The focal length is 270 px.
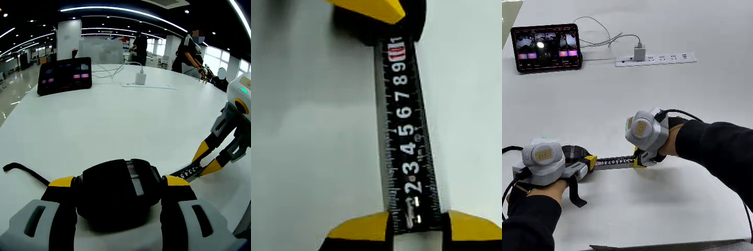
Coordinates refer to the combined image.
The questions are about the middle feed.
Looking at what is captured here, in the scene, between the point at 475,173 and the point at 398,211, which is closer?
the point at 398,211

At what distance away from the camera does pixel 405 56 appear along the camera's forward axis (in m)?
0.150

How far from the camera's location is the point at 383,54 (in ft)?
0.510

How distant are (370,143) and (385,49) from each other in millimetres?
57

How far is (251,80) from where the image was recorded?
18.8cm

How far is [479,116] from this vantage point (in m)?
0.148

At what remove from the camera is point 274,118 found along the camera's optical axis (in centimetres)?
17.3

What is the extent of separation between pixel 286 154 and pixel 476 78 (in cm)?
12.9

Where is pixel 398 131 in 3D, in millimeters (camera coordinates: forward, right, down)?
(126, 10, 3)

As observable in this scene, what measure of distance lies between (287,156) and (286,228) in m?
0.045

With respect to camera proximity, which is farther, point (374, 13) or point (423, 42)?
point (423, 42)

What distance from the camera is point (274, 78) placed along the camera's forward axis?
184 millimetres

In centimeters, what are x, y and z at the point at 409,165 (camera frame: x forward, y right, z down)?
(12.1, 1.5, 1.8)

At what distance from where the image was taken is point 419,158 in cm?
12.1

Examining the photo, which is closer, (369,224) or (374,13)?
(369,224)

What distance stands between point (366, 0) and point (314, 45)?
76 millimetres

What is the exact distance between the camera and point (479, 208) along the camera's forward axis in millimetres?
131

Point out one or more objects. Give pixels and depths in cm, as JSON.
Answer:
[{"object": "black blade", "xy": [407, 131], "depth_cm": 12.6}]
